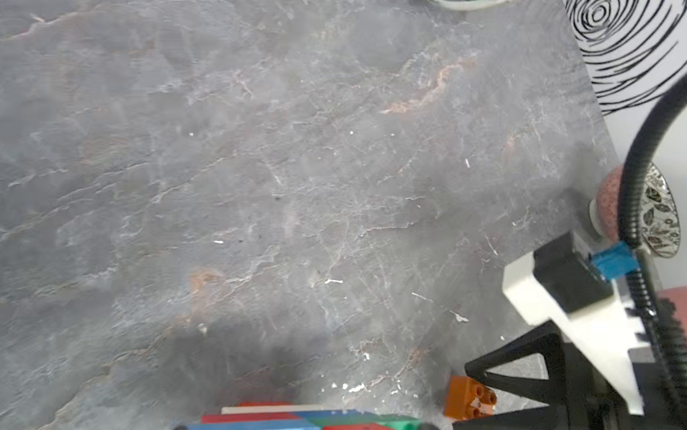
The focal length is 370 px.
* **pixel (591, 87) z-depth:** 61.3 centimeters
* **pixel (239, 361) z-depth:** 22.9 centimeters
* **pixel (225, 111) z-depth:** 26.6 centimeters
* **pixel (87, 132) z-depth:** 21.1 centimeters
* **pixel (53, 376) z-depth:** 17.5 centimeters
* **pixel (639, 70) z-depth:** 62.0 centimeters
